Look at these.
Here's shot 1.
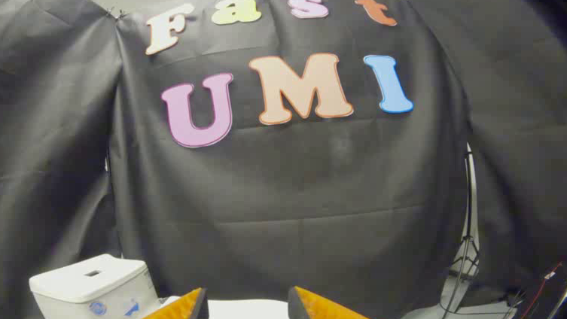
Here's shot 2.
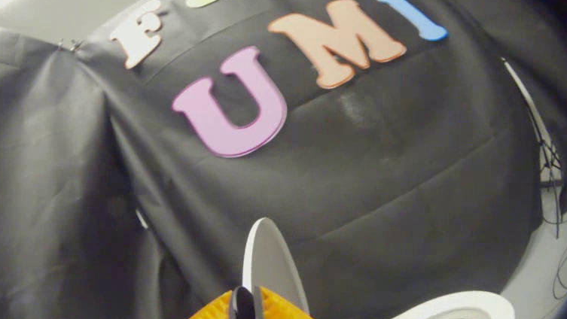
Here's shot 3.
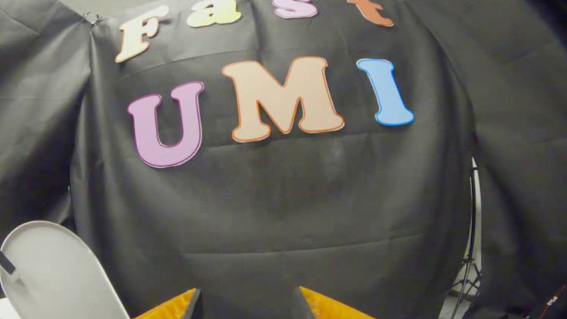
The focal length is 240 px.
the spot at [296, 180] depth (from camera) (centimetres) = 69.5
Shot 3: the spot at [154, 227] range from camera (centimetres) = 65.2
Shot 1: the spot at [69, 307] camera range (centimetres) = 23.6
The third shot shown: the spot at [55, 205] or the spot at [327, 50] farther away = spot at [327, 50]
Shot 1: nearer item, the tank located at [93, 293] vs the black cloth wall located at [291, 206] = tank
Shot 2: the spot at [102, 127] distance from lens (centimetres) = 60.7
